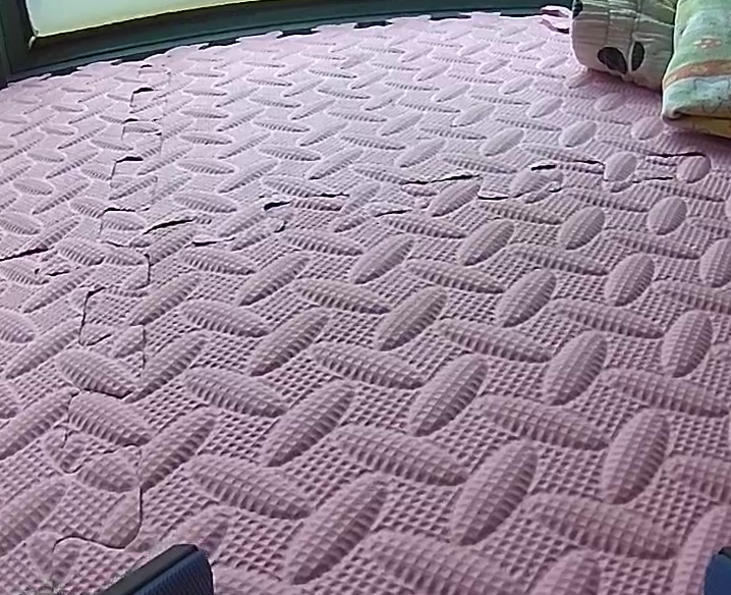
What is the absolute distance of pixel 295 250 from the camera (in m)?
0.27

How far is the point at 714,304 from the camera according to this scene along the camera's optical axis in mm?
227

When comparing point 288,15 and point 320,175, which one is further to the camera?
point 288,15

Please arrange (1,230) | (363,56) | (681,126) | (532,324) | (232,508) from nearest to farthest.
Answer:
1. (232,508)
2. (532,324)
3. (1,230)
4. (681,126)
5. (363,56)

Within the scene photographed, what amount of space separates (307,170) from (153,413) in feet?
0.51

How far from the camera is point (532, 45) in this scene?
0.48 m

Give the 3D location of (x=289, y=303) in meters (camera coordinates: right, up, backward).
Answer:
(-0.024, -0.002, -0.242)

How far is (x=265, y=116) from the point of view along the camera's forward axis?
0.39 m

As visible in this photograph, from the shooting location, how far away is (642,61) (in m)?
0.39

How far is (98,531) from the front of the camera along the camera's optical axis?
0.17 metres

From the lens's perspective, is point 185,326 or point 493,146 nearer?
point 185,326

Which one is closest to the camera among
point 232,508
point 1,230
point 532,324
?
point 232,508

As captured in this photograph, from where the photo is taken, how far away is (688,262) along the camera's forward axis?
0.814ft

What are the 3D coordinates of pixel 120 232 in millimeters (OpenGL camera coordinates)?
(-99, 27, -296)

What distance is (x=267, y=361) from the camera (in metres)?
0.22

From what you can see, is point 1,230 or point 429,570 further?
point 1,230

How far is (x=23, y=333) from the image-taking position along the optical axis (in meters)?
0.24

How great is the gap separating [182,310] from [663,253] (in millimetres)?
167

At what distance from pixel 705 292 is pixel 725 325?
0.02 metres

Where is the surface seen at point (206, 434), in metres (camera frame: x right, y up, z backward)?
(-0.043, -0.036, -0.196)

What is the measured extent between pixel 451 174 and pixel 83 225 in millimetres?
156

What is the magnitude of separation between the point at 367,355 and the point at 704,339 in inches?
4.00
